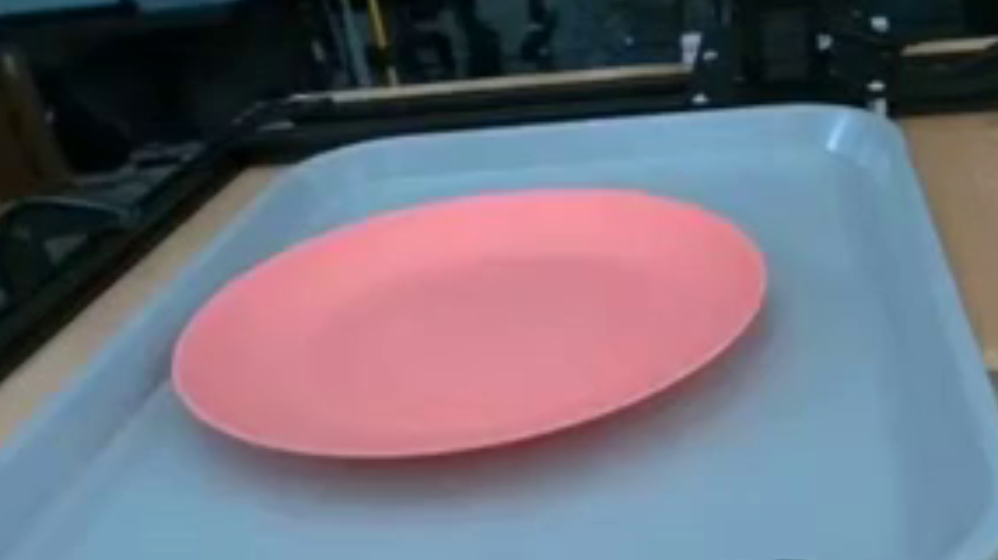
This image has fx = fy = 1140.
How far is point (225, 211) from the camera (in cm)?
67.8
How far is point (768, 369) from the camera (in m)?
0.45
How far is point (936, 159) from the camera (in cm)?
64.0
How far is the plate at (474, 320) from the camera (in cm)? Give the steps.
True size ≈ 24.0 cm
Edges: (172, 373), (766, 274)
Size in the image = √((766 − 172)² + (373 − 274)²) = 602 px
Depth = focal length × true size / size in the image = 1140 × 24.0 / 602 = 45.4 cm
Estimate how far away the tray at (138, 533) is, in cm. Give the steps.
True size ≈ 35.0 cm
Edges: (22, 429), (978, 349)
Size in the image = √((978 − 22)² + (429 − 349)²) = 959 px
Depth = focal length × true size / size in the image = 1140 × 35.0 / 959 = 41.6 cm
